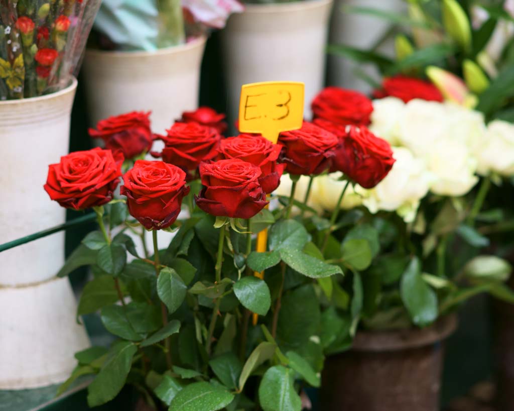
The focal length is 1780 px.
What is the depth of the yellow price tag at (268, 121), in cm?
212.8
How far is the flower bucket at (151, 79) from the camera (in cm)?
238.0
